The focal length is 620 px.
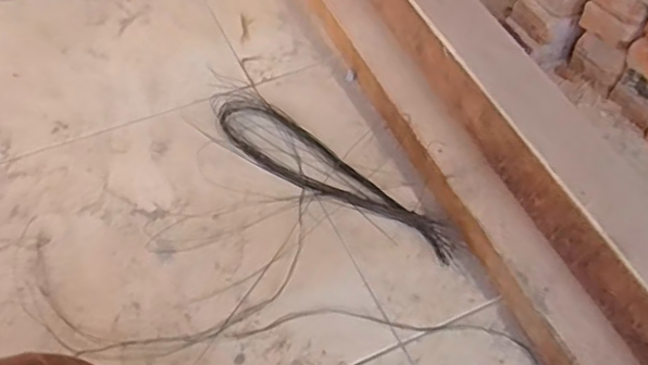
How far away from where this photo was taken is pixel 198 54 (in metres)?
1.055

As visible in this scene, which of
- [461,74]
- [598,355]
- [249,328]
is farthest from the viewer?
[461,74]

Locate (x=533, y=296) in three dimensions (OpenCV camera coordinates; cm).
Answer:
(23.7, 12.9, 70.1)

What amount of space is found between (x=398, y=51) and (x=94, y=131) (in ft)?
1.562

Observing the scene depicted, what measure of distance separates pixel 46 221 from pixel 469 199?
0.570 metres

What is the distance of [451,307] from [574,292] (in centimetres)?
14.7

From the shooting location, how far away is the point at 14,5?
114.6 cm

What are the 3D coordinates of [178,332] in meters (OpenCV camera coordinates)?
(-0.174, 0.181, 0.743)

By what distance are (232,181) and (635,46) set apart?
0.608 metres

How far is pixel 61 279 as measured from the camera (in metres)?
0.785

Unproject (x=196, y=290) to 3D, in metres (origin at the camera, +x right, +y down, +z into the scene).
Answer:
(-0.161, 0.136, 0.778)

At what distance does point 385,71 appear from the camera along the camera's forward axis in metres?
0.922

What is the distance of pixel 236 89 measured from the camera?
1003mm

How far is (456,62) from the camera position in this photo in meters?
0.829

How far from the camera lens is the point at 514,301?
0.727m

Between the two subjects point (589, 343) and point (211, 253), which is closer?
point (589, 343)

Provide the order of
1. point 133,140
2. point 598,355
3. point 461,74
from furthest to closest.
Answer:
point 133,140 → point 461,74 → point 598,355

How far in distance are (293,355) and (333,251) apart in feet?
0.479

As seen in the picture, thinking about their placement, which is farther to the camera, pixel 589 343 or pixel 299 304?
pixel 299 304

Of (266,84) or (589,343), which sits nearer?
(589,343)

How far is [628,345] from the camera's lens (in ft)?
2.096

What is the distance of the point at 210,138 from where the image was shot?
93.0cm

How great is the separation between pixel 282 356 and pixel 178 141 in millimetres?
377
